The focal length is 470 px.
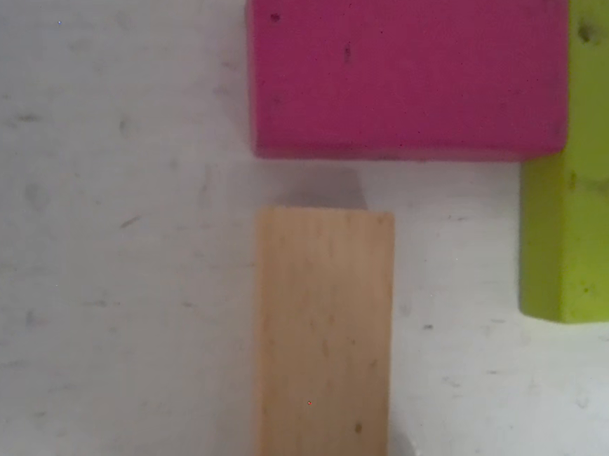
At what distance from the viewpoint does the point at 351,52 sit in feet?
0.282

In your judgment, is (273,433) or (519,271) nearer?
(273,433)

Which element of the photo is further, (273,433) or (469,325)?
(469,325)

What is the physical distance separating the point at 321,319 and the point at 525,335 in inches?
2.11

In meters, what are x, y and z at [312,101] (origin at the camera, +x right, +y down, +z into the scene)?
(0.002, -0.020, 0.084)

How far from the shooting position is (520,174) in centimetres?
10.7

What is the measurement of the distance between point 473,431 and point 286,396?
1.95 inches

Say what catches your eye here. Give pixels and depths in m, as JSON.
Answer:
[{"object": "magenta rectangular brick", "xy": [406, 59], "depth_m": 0.088}, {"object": "lime-green rectangular brick", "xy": [607, 173], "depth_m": 0.095}, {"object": "long plain tan wooden brick", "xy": [320, 391], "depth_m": 0.082}]

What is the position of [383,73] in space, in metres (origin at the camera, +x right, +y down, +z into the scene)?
(0.014, -0.025, 0.087)

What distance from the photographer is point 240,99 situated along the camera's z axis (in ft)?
0.315

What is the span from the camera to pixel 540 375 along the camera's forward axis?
4.18 inches

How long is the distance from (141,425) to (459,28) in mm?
92

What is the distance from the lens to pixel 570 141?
94 mm

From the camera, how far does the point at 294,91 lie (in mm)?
84

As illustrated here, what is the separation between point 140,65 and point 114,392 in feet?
0.191

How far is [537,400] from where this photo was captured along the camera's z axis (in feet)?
0.347

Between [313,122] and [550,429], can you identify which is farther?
[550,429]

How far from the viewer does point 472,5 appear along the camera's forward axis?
91 mm
